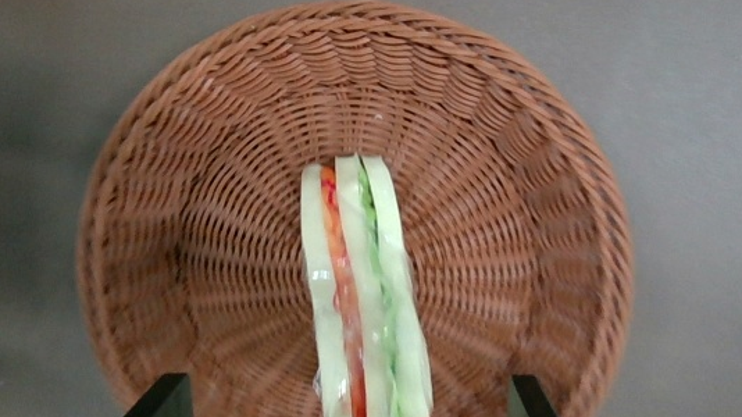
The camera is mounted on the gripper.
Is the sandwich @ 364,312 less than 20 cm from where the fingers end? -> Yes
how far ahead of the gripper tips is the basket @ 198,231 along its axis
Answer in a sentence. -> For the fingertips to be even with the basket @ 198,231, the arm must advance 17.0 cm.
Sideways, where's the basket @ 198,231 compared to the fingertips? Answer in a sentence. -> The off-center distance of the basket @ 198,231 from the gripper centerline is 10.7 cm to the left.
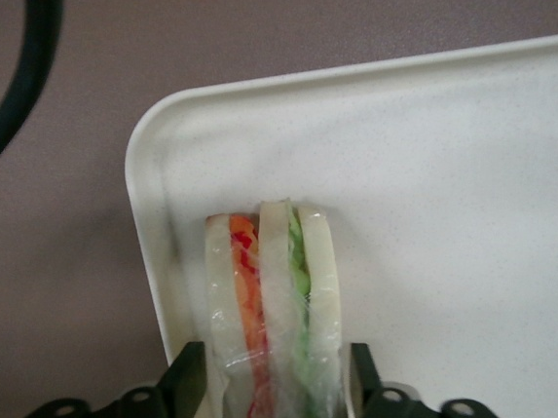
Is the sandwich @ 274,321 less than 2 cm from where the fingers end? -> No
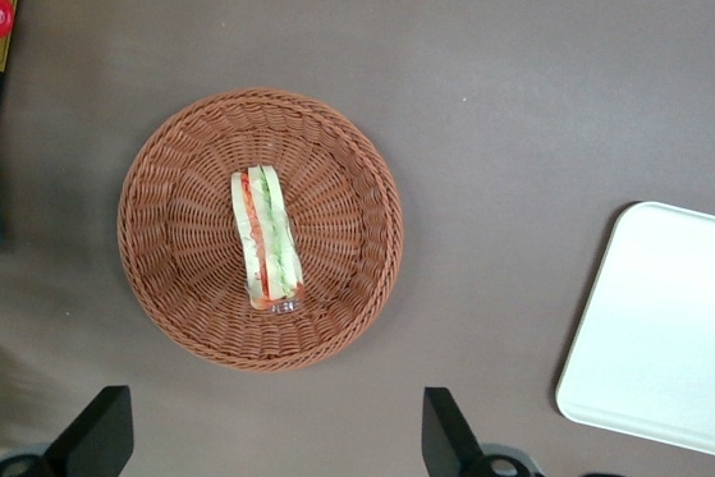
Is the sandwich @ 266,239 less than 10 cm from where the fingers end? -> No
